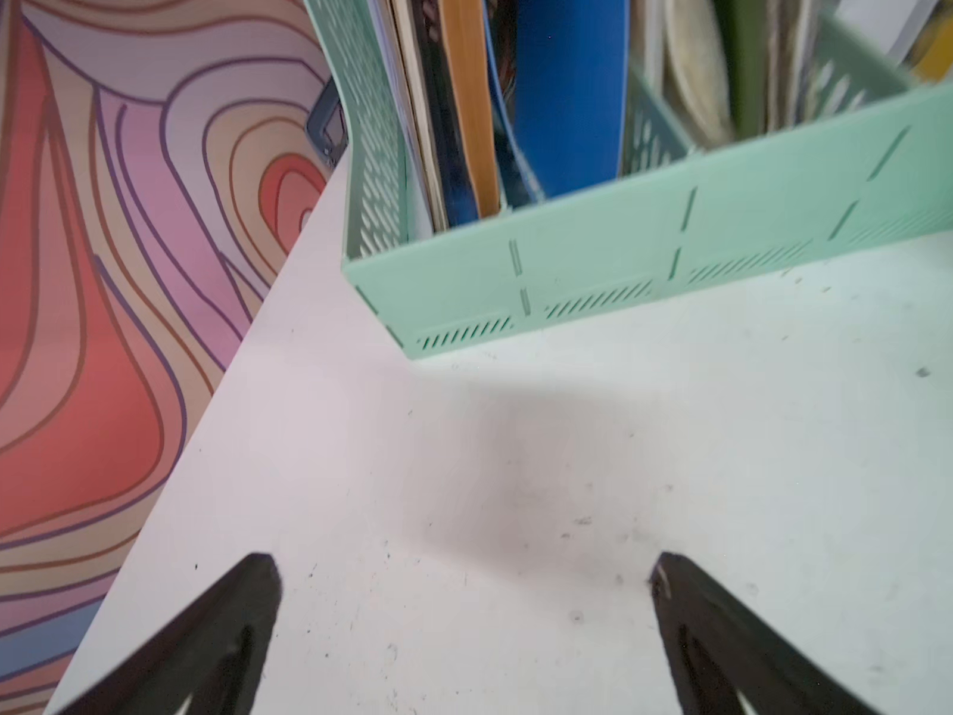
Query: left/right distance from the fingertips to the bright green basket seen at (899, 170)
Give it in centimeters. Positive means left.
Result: -19.2
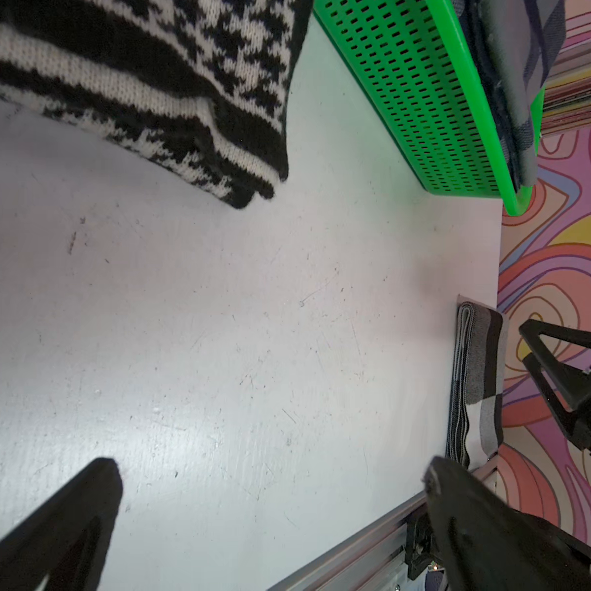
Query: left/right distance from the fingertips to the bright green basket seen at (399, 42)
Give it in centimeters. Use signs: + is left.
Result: -9.8
